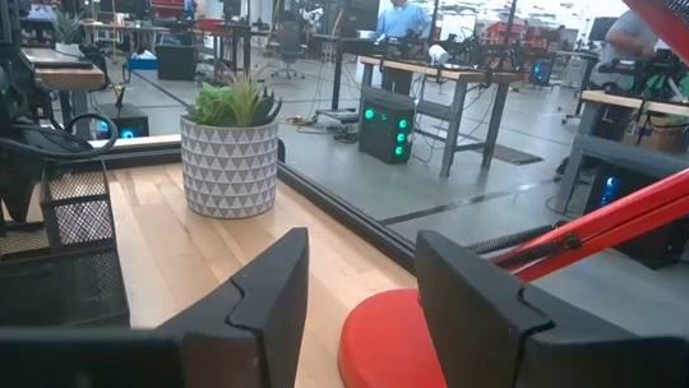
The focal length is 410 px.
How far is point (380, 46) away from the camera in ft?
11.466

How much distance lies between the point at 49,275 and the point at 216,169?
23.2 centimetres

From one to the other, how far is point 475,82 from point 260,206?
2.681m

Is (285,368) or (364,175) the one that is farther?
(364,175)

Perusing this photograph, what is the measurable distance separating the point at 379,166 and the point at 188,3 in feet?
8.699

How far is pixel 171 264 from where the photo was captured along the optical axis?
1.432ft

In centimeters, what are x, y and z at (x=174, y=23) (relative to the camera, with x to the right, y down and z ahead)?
(-173.2, -173.2, 409.4)

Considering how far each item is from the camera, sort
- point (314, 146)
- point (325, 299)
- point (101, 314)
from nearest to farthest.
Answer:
1. point (101, 314)
2. point (325, 299)
3. point (314, 146)

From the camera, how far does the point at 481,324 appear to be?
0.075 m

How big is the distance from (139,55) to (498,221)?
146.66 inches

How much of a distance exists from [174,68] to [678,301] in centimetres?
438.6

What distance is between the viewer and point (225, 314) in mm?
62

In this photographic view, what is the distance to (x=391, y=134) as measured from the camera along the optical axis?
11.116 feet

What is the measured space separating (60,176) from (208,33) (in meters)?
4.325

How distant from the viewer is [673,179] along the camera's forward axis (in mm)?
249

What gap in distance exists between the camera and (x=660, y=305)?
6.415ft

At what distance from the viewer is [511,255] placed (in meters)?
0.280

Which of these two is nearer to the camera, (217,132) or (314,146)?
(217,132)

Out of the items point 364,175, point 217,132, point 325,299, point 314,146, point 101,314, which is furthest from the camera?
point 314,146

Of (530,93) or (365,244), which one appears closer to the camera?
(365,244)

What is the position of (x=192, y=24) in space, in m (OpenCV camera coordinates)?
(-1.565, -1.735, 4.144)

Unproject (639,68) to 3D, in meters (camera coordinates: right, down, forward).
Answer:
(1.766, -0.753, 2.533)

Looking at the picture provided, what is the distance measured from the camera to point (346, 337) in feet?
1.075
